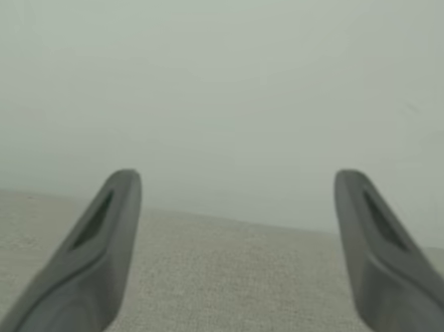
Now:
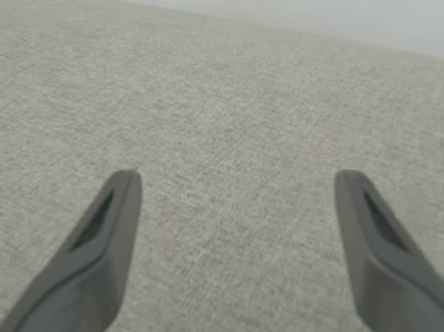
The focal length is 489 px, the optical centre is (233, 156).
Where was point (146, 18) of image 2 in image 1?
out of view
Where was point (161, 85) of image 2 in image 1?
out of view
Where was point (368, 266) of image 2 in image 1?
on the gripper
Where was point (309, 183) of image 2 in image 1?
hidden
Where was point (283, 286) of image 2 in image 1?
out of view
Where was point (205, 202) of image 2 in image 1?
hidden
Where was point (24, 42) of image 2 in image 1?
out of view
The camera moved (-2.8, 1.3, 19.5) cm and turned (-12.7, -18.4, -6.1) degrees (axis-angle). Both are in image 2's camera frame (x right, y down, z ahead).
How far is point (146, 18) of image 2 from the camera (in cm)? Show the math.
Same point in image 1: out of view, so can't triangulate
Depth by eye ≈ 34.9 cm
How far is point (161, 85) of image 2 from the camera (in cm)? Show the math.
Same point in image 1: out of view, so can't triangulate
Depth by eye ≈ 24.4 cm
